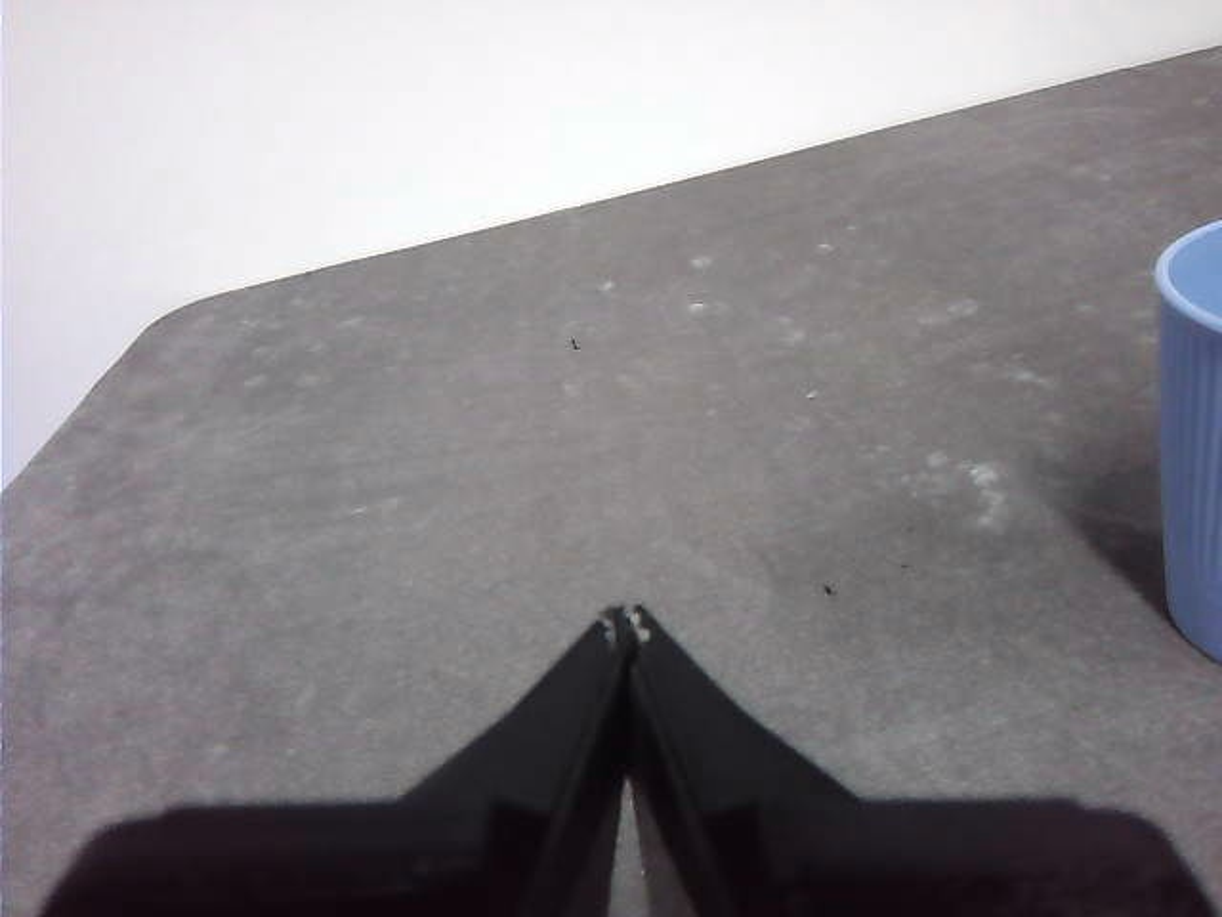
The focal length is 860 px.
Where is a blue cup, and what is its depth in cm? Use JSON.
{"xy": [1190, 266], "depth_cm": 22.5}
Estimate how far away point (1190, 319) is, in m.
0.20
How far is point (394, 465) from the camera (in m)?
0.43
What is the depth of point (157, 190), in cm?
68.6
